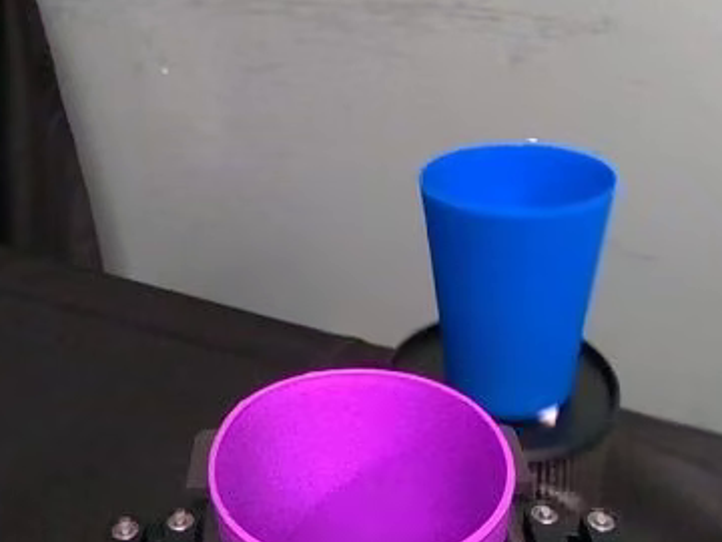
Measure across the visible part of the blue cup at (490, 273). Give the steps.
Actual size: about 5.1 cm
Edge pixels: (432, 261), (589, 295)
Size in the image = sqrt((589 - 432)^2 + (295 - 261)^2) = 161 px
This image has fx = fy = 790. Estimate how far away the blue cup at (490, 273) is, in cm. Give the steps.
Distance from the camera = focal length * actual size / size in the image = 790 * 5.1 / 161 = 25.0 cm
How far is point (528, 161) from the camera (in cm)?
28.6
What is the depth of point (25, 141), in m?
0.932
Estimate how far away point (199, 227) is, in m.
0.939
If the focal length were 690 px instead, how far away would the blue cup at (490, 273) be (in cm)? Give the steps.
Distance from the camera = focal length * actual size / size in the image = 690 * 5.1 / 161 = 21.9 cm
